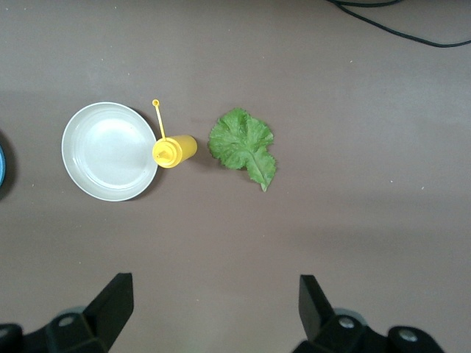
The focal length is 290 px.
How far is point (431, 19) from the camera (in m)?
0.521
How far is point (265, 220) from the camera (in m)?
0.601
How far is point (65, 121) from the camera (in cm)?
58.5
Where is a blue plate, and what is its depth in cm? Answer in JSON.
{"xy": [2, 156], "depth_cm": 58.3}
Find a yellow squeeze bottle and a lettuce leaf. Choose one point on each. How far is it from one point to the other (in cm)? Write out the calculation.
Yellow squeeze bottle: at (171, 151), depth ≈ 43.0 cm
Lettuce leaf: at (241, 137), depth ≈ 56.0 cm
Gap across the image ≈ 11.4 cm
Depth gap = 56.0 - 43.0 = 13.0 cm
Straight-line distance = √(gap across the image² + depth gap²) = √(11.4² + 13.0²) = 17.3 cm
